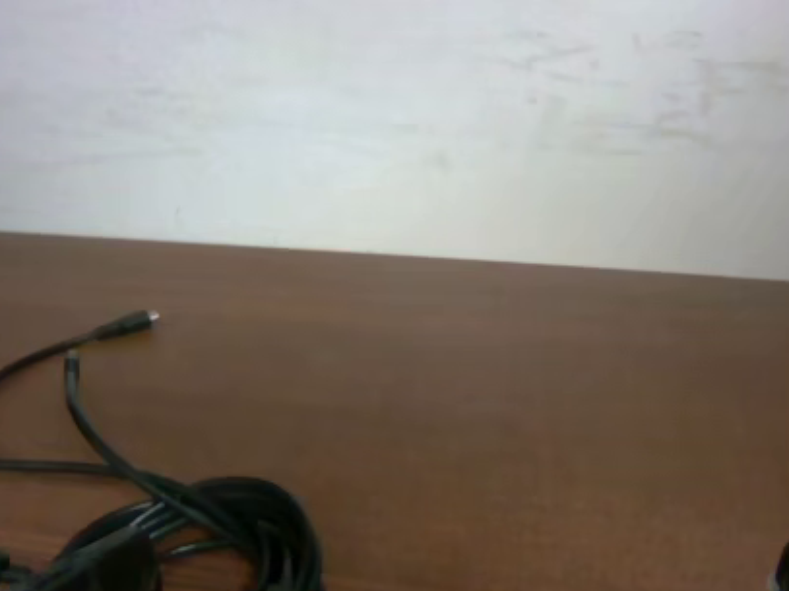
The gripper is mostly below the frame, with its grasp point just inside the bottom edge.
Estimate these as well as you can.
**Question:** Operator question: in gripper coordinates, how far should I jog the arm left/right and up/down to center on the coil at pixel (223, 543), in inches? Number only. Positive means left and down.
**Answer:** 4.8, 5.7

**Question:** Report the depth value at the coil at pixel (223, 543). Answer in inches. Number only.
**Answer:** 12.1

